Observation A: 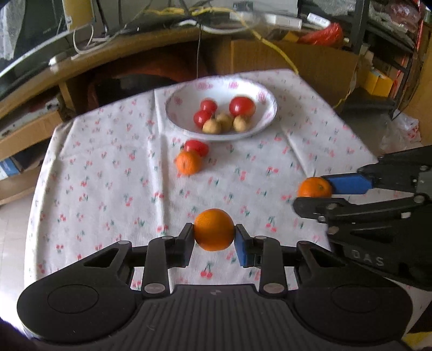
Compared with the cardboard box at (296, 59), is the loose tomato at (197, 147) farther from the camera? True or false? False
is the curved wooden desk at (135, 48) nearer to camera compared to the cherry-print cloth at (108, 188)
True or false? False
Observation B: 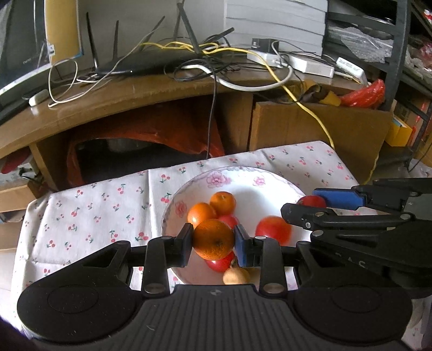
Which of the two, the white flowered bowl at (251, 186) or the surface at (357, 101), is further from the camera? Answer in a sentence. The surface at (357, 101) is more distant.
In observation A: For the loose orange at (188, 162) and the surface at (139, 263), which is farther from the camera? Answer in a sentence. The more distant is the loose orange at (188, 162).
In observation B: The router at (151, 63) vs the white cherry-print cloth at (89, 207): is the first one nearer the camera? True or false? False
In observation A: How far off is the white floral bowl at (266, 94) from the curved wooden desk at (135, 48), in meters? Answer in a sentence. I get 0.289 metres.
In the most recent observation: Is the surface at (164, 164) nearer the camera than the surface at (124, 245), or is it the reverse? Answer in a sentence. The surface at (124, 245) is in front.
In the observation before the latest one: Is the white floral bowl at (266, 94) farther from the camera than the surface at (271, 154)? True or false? True
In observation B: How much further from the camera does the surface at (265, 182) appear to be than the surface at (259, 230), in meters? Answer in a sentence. The surface at (265, 182) is farther by 0.063 metres.
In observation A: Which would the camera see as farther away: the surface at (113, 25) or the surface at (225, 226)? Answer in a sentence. The surface at (113, 25) is farther.
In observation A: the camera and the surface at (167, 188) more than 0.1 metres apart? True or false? True
